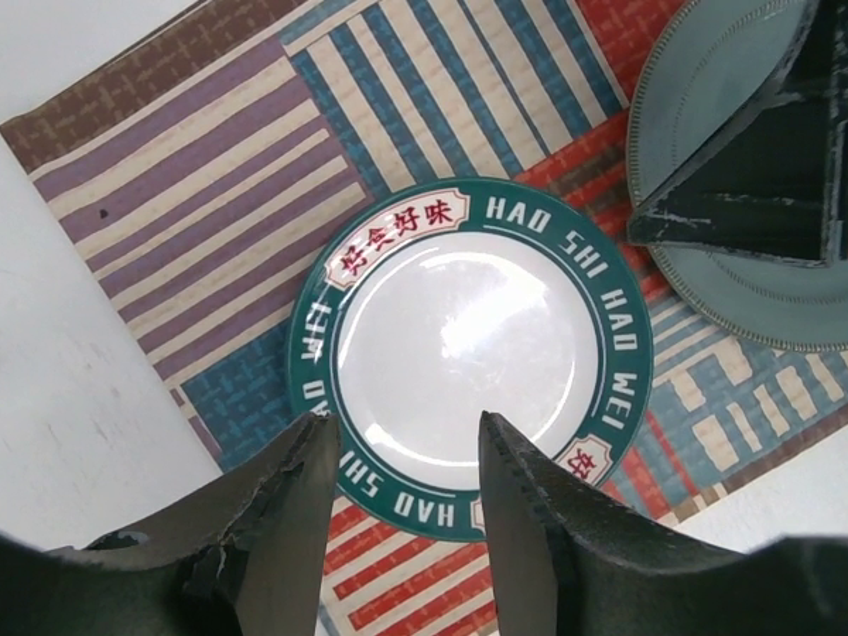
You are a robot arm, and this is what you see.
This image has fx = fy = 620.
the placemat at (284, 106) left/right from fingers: 2.7 inches left.
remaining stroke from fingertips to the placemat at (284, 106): 9.4 inches.
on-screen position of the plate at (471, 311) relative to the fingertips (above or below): Above.
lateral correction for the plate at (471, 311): Right.
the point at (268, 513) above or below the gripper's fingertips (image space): Below.
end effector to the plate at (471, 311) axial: 6.1 inches.
